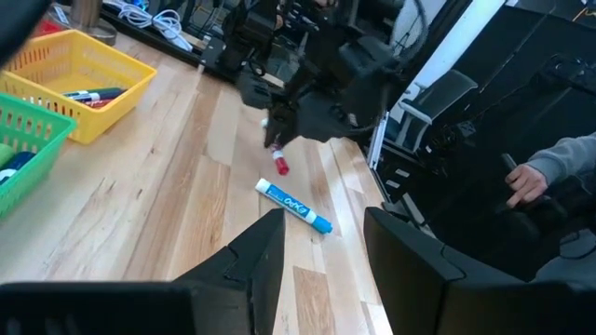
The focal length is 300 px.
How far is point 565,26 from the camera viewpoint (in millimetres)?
2023

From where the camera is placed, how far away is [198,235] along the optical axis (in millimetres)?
318

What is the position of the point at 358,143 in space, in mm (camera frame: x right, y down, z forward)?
(150, -69, 782)

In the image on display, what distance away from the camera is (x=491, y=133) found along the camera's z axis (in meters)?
2.285

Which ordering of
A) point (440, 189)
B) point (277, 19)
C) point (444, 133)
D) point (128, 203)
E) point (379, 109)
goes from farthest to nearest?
point (440, 189)
point (444, 133)
point (277, 19)
point (379, 109)
point (128, 203)

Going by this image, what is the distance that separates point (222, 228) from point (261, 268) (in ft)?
0.954

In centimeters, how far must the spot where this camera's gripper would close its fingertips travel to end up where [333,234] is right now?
34.0

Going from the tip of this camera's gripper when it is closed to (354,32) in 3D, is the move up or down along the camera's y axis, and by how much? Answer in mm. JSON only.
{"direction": "up", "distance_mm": 173}

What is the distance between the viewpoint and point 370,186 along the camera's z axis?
2.047 ft

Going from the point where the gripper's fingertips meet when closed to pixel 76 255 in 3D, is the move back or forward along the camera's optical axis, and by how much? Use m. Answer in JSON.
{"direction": "forward", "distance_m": 0.133}

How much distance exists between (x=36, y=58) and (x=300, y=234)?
0.374 meters

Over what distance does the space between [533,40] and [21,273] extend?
2966 millimetres

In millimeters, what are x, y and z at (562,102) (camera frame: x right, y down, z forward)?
(1660, -428, 1889)

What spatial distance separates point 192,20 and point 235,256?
2.892 metres

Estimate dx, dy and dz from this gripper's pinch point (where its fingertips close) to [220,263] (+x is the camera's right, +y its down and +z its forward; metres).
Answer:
(-0.027, 0.001, -0.045)

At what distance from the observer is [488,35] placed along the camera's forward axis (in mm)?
2633

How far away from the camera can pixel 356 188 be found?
58.7cm

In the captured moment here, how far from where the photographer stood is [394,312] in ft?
0.270

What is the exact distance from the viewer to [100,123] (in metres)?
0.325

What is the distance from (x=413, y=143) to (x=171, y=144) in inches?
75.79

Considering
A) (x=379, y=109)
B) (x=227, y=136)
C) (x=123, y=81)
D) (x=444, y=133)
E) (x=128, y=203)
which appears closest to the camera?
(x=128, y=203)

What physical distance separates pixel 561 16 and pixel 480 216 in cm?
150.1

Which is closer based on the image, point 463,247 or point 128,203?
point 128,203

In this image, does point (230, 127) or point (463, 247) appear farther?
point (463, 247)

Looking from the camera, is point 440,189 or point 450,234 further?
point 440,189

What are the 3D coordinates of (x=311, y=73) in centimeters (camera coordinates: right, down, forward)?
(1.4, -12.0, 37.5)

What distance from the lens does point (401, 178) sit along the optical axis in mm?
860
